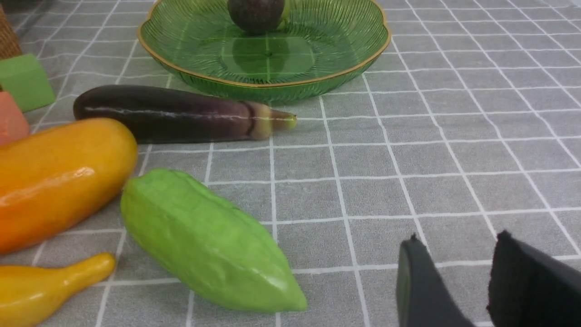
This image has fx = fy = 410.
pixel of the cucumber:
(204, 240)
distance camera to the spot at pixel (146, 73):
0.41 meters.
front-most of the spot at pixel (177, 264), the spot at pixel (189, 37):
The spot at pixel (177, 264).
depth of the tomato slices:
Not in frame.
